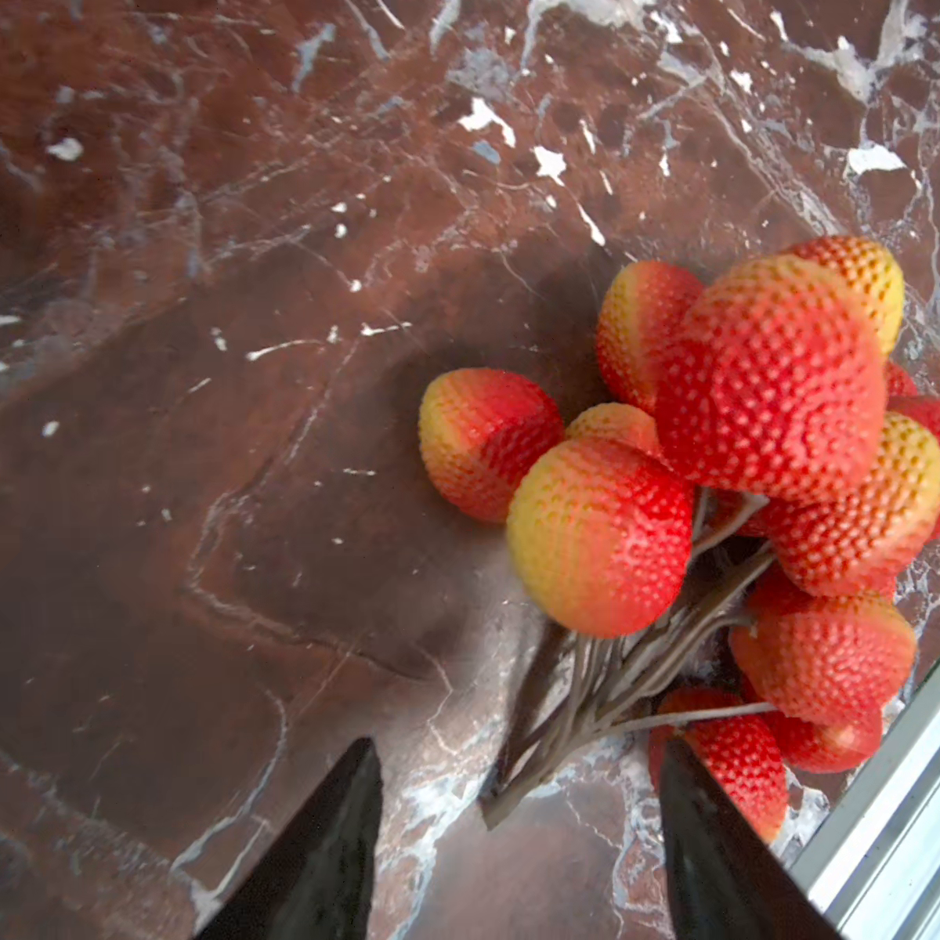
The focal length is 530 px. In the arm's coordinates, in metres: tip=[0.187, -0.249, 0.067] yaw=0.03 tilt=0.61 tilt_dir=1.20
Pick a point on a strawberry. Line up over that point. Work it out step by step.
Strawberry: at (598, 520)
Going straight down, the gripper lands at: (459, 675)
Error right in the image ≈ 0.014 m
Error up in the image ≈ 0.043 m
Image right, in the arm's axes = (cos(yaw), sin(yaw)) = (cos(0.03), sin(0.03)) = (1.000, 0.030)
Image up, in the arm's axes = (-sin(yaw), cos(yaw)) = (-0.030, 1.000)
Move = error right × image right + error up × image up = 0.014 × (1.000, 0.030) + 0.043 × (-0.030, 1.000) = (0.013, 0.043) m
Target = tip + move = (0.187, -0.249) + (0.013, 0.043) = (0.200, -0.206) m
Distance to move = √(0.013² + 0.043²) = 0.045 m
Lined up already (within 0.02 m)? 0.045 ≥ 0.02, so no
